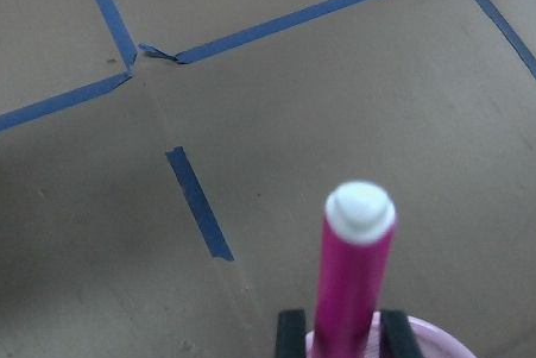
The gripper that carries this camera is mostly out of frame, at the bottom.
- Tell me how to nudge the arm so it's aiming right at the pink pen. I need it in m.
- Shift 0.000m right and 0.049m up.
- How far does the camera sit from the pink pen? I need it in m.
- The pink pen sits about 0.110m away.
